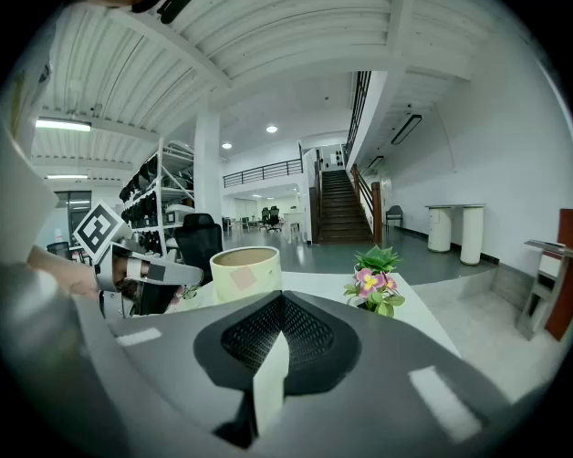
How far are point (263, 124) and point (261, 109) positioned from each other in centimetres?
79.5

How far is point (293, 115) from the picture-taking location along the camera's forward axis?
402.4 centimetres

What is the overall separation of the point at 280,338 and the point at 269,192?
594.1 cm

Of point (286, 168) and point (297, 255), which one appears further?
point (286, 168)

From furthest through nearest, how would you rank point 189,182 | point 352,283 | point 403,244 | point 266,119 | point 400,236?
point 266,119, point 400,236, point 403,244, point 189,182, point 352,283

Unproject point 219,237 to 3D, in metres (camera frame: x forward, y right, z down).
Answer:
(1.470, -0.757, 0.101)

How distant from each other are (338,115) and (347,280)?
5.886 meters

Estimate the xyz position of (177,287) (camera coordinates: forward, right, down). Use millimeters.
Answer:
(169, -165, 91)

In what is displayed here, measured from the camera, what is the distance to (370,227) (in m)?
2.989

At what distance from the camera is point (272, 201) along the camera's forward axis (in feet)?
19.518

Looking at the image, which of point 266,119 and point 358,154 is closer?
point 358,154

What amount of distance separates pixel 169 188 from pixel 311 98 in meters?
4.735

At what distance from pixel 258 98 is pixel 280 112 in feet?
3.265

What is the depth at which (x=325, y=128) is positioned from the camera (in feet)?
14.659

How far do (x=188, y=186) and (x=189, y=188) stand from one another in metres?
0.027

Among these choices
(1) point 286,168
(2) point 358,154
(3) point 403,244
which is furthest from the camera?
(1) point 286,168

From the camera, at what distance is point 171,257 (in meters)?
1.078

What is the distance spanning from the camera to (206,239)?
1.373 metres

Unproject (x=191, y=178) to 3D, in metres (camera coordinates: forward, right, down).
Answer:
(1.504, -1.227, -0.646)

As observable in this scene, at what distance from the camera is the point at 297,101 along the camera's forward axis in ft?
11.195

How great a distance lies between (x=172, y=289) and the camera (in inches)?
6.43

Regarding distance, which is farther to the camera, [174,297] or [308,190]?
[308,190]

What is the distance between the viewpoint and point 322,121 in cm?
436.4
